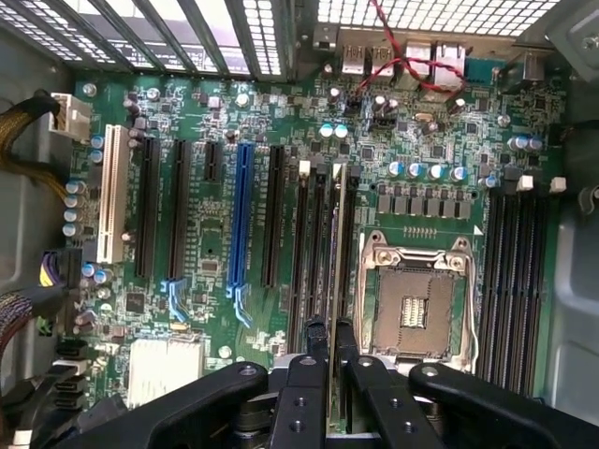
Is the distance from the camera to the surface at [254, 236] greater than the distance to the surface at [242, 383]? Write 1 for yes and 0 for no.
1
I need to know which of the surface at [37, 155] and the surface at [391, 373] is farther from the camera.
The surface at [37, 155]
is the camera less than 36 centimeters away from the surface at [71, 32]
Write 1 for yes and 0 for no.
1
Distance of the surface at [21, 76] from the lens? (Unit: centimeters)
20 centimeters
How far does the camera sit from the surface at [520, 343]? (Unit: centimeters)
24 centimeters
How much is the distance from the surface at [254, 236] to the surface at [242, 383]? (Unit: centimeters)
15 centimeters
